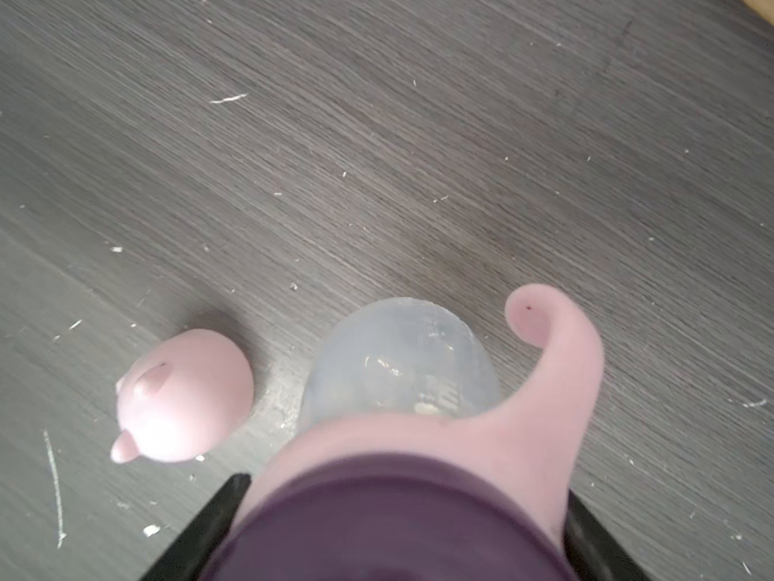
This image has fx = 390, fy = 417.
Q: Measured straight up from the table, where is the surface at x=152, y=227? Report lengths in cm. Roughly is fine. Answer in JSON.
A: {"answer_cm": 0}
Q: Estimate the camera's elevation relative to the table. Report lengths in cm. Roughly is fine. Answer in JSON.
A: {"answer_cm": 23}
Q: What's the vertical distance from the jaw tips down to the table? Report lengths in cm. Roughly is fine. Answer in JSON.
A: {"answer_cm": 14}
